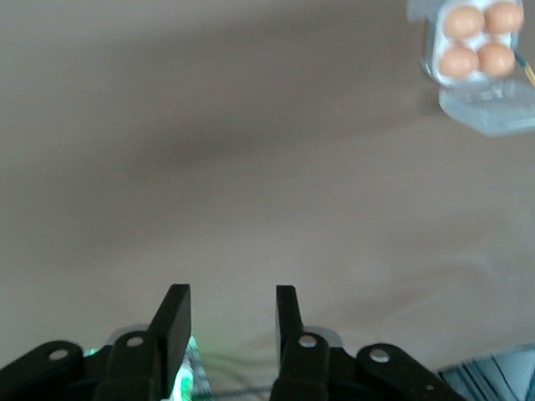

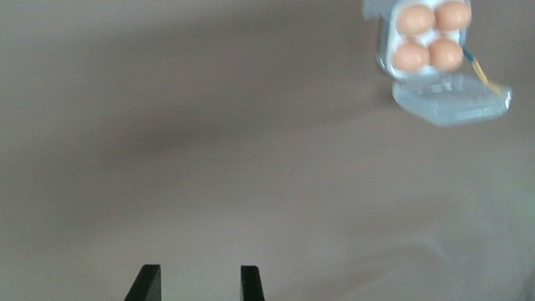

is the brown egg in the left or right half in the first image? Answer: right
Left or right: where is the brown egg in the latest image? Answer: right
